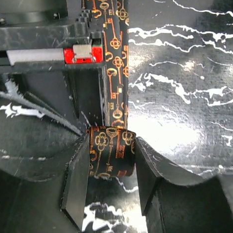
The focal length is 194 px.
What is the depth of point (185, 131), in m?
0.193
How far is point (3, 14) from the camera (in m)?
0.093
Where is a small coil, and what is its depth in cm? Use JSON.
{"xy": [111, 153], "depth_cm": 14.0}
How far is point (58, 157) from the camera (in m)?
0.098
